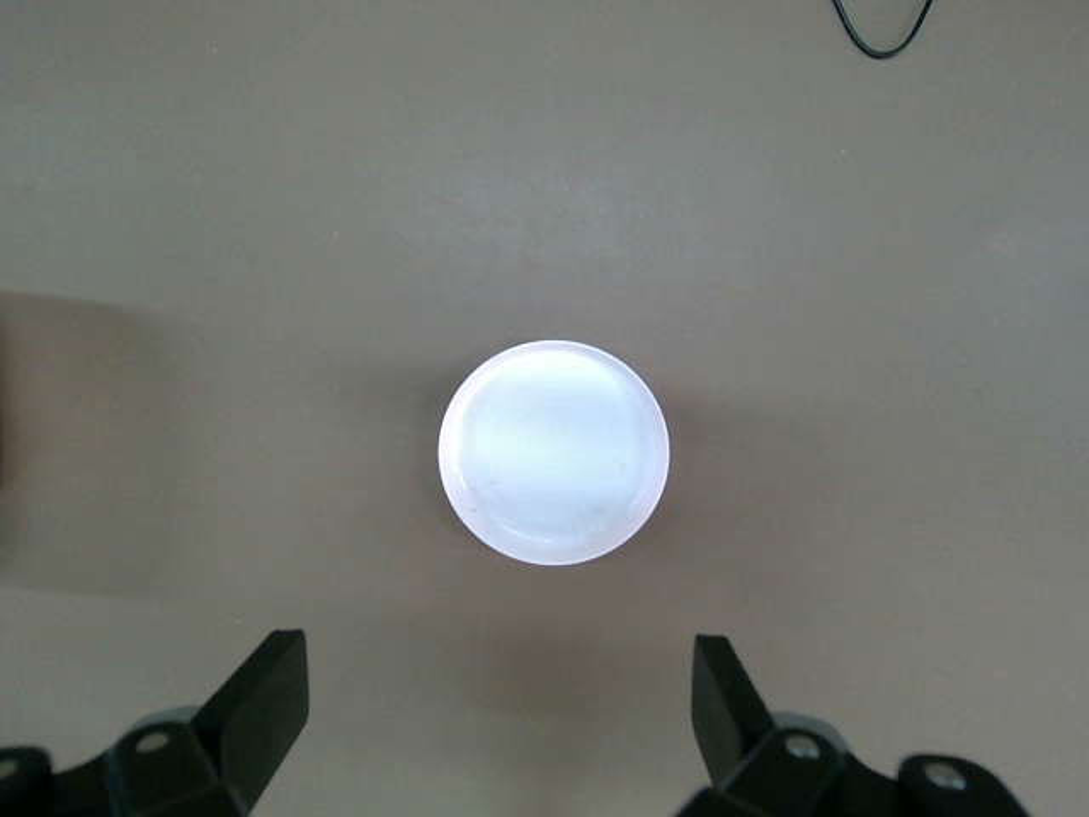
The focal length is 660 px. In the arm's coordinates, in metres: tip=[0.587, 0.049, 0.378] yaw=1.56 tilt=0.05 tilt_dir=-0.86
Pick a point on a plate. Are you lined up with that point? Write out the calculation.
Plate: pixel (553, 438)
Going straight down, the gripper lands at: (546, 417)
Error right in the picture: about 0.005 m
Error up in the picture: about -0.017 m
Picture right, in the arm's axes = (cos(yaw), sin(yaw)) = (cos(1.56), sin(1.56)) = (0.011, 1.000)
Picture up, in the arm's axes = (-sin(yaw), cos(yaw)) = (-1.000, 0.011)
Move = error right * picture right + error up * picture up = 0.005 * (0.011, 1.000) + (-0.017) * (-1.000, 0.011) = (0.017, 0.005) m
Target = tip + move = (0.587, 0.049) + (0.017, 0.005) = (0.604, 0.054) m
Length of the move = sqrt(0.017^2 + 0.005^2) = 0.018 m
Lined up (within 0.02 m)? 0.018 < 0.02, so yes
